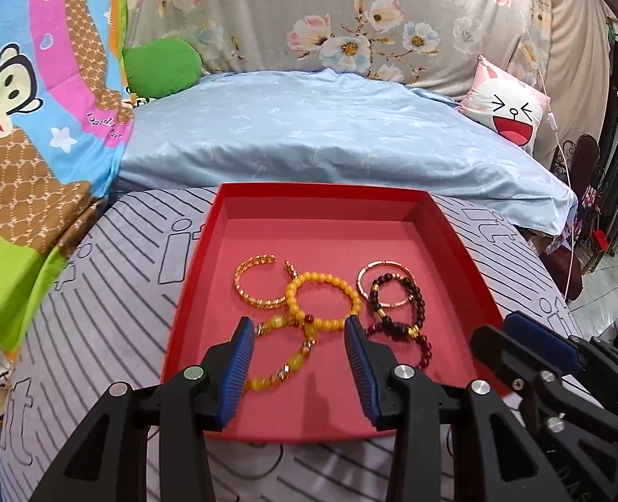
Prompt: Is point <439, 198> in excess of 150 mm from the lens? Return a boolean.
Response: True

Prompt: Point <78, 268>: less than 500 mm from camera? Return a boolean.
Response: True

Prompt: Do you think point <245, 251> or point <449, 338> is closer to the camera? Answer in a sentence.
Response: Comparing point <245, 251> with point <449, 338>, the nearer to the camera is point <449, 338>.

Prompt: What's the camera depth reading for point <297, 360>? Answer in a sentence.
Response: In this image, the depth of point <297, 360> is roughly 182 mm.

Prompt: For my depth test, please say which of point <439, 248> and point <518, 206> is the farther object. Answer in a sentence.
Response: In terms of distance to the camera, between point <439, 248> and point <518, 206> the larger belongs to point <518, 206>.

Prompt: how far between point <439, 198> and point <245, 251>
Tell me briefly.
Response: From point <439, 198> to point <245, 251> it is 303 mm.

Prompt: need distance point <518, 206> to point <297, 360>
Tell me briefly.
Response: As the crow flies, point <518, 206> to point <297, 360> is 580 mm.

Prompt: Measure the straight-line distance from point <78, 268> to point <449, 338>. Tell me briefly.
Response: As the crow flies, point <78, 268> to point <449, 338> is 407 mm.

